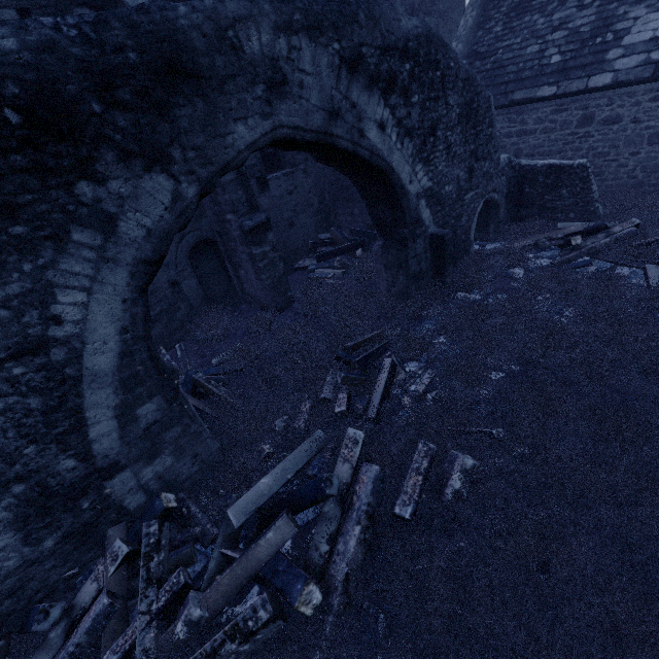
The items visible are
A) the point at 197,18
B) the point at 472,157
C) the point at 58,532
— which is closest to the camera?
the point at 197,18

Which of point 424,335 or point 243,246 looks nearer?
point 424,335

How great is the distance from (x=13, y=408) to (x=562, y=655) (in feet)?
14.7

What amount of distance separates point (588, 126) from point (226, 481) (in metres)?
11.8

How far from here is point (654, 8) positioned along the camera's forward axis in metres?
7.73

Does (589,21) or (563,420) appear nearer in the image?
(563,420)

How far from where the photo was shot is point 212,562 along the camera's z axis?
11.3 ft

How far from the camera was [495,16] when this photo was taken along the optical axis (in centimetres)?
1022

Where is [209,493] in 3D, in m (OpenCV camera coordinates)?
(-1.50, 2.06, 4.12)

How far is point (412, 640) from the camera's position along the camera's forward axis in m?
2.52

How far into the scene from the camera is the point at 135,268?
3.08 metres

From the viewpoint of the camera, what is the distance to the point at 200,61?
9.57 feet

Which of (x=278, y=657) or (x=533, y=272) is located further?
(x=533, y=272)

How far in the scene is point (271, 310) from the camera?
8.03m

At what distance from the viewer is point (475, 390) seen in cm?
441

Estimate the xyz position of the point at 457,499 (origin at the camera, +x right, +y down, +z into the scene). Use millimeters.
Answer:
(1340, 1781, 3443)

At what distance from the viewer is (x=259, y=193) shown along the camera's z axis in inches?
333

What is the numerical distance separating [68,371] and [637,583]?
16.4ft

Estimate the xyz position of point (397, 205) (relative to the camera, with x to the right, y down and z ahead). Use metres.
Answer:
(1.16, -2.10, 5.57)

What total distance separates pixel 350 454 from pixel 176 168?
3.45 m

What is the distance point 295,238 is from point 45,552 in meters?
8.27

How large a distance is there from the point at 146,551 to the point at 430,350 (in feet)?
14.6

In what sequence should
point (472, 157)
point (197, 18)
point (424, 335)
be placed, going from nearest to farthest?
point (197, 18) → point (424, 335) → point (472, 157)
